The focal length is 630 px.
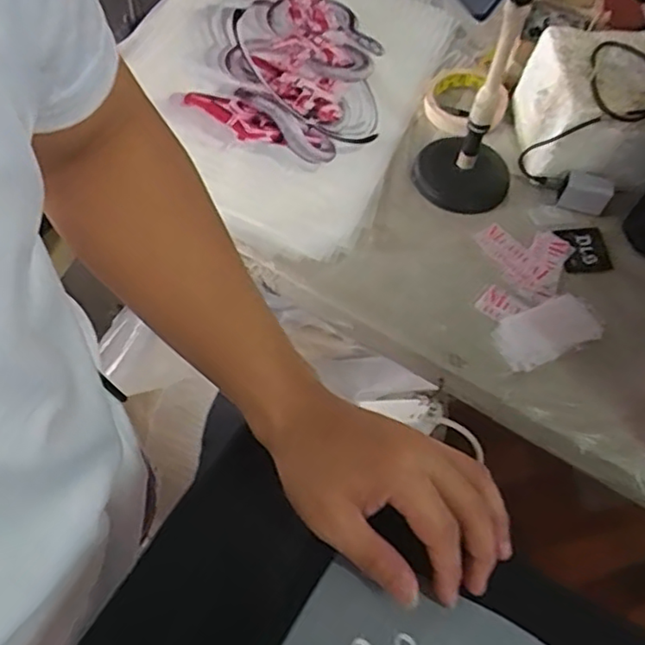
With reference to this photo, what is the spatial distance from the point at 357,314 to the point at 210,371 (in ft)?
0.874

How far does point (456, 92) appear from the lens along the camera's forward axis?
822 millimetres

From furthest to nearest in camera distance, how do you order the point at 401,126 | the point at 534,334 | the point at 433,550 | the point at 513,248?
the point at 401,126 > the point at 513,248 > the point at 534,334 > the point at 433,550

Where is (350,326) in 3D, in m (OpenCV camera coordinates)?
(0.027, 0.004, 0.631)

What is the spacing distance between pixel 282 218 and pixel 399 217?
0.129 metres

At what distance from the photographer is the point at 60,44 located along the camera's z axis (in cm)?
25.5

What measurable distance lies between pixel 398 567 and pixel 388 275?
361 mm

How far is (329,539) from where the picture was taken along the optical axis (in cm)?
35.1

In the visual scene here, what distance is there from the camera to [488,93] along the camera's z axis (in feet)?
2.078

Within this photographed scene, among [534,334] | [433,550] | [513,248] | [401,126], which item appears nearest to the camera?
[433,550]

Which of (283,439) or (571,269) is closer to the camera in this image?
(283,439)

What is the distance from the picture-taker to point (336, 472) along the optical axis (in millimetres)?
342

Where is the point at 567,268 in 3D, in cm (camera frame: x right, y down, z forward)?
(25.8, -5.8, 68.0)

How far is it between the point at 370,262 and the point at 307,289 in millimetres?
81

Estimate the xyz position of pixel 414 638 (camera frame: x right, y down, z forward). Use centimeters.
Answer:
(5.0, 17.3, 35.2)

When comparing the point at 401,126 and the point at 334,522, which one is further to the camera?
the point at 401,126

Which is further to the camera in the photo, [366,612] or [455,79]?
[455,79]

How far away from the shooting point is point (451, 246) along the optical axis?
2.260 feet

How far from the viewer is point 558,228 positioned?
0.701 m

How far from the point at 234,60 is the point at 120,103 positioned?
1.662 ft

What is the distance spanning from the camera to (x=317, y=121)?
0.764 m

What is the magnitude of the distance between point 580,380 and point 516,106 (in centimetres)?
35.6

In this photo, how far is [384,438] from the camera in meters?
0.354
